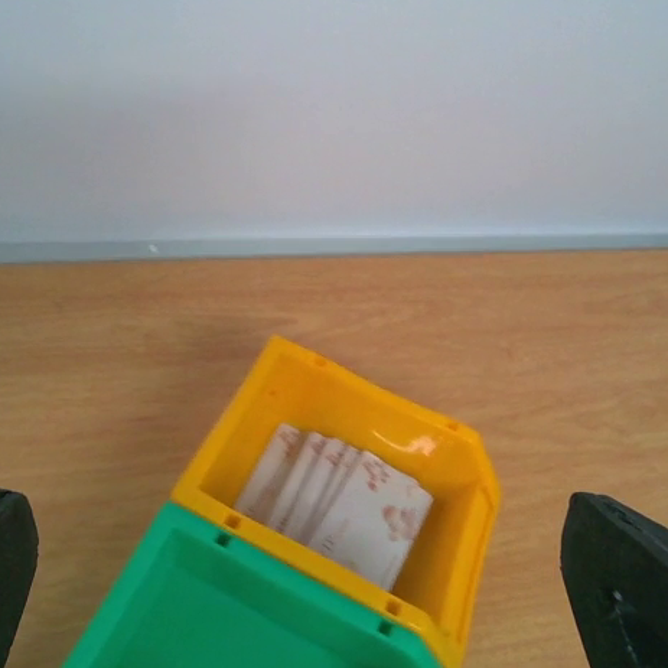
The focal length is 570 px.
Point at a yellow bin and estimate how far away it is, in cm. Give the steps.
Location: (293, 385)
Edges: (227, 406), (480, 562)
Size in pixels = √((480 − 227)² + (562 − 406)²) = 297 px
Actual size ≈ 17.9 cm
Distance = focal length × actual size / size in pixels = 570 × 17.9 / 297 = 34.4 cm
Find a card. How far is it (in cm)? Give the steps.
Location: (367, 530)
Edges: (336, 498), (411, 541)
Size in pixels = √((411 − 336)² + (541 − 498)²) = 86 px
Actual size ≈ 5.3 cm
Distance = focal length × actual size / size in pixels = 570 × 5.3 / 86 = 35.1 cm
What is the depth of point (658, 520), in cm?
41.3
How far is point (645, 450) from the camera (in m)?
0.45
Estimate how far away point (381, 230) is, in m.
0.54
